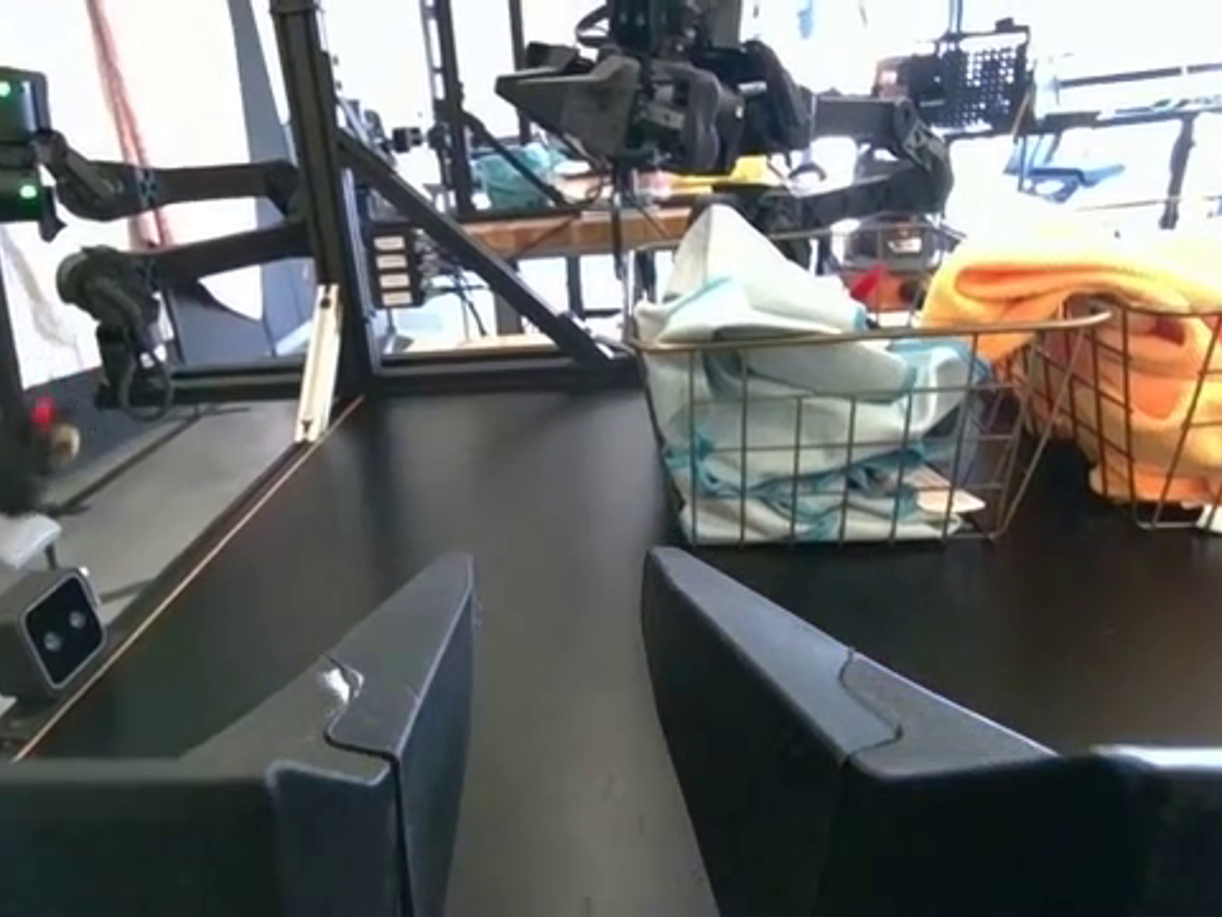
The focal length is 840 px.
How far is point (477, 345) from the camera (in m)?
0.829
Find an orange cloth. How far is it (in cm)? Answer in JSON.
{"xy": [1192, 424], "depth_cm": 38.3}
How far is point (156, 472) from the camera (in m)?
3.111
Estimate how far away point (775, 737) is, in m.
0.071
